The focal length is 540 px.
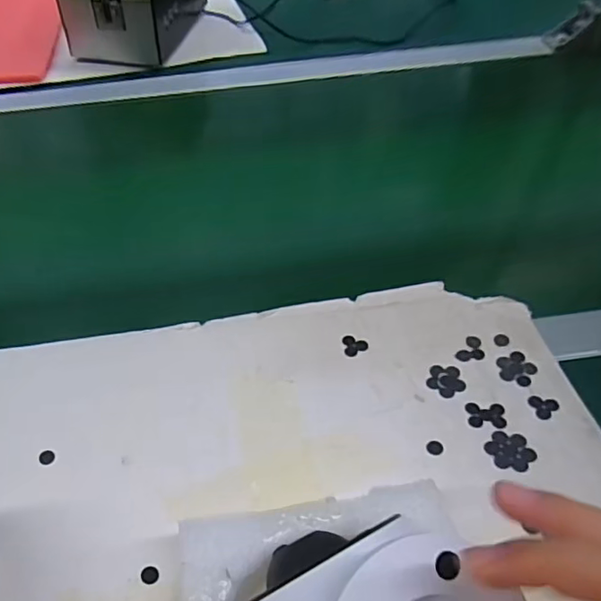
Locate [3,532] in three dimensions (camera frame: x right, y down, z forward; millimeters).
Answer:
(-181, 141, 288)

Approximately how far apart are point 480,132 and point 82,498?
1.389 m

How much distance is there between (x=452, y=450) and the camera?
0.362 metres

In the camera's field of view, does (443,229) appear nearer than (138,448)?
No

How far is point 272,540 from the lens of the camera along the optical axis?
26.9 centimetres

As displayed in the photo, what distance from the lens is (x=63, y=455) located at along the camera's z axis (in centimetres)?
33.0

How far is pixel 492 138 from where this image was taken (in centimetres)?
148.5

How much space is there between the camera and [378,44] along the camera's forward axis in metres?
0.780

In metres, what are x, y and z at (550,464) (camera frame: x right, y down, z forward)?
(0.157, 0.108, 0.363)

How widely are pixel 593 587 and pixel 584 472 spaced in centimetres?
23.4

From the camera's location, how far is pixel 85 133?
45.57 inches

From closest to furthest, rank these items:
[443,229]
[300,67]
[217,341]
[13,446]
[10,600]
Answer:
[10,600], [13,446], [217,341], [300,67], [443,229]

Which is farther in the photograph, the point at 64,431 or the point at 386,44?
the point at 386,44

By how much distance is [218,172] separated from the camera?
1251 millimetres

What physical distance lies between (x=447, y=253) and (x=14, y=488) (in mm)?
1479

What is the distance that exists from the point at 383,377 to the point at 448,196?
1.273m

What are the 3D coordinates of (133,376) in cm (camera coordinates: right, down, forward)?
(-12.1, 5.5, 37.4)

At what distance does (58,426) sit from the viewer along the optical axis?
1.123 ft

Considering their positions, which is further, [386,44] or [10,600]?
[386,44]

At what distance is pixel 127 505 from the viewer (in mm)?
315

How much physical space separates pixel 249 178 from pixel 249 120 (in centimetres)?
11.7

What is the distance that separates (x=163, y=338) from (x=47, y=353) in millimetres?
86

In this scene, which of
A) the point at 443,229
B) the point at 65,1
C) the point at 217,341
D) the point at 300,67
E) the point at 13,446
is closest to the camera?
the point at 13,446
